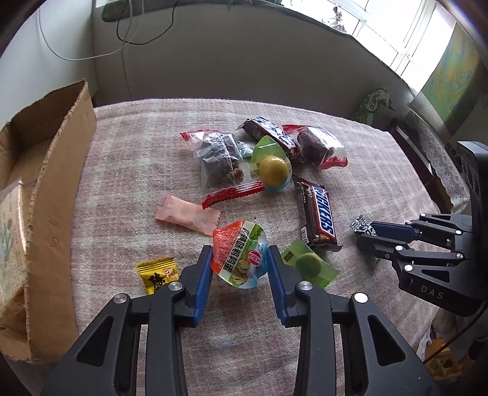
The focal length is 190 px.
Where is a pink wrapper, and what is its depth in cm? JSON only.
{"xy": [175, 210], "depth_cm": 13.6}
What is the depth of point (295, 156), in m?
0.186
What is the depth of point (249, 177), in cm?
16.5
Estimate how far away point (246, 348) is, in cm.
9.8
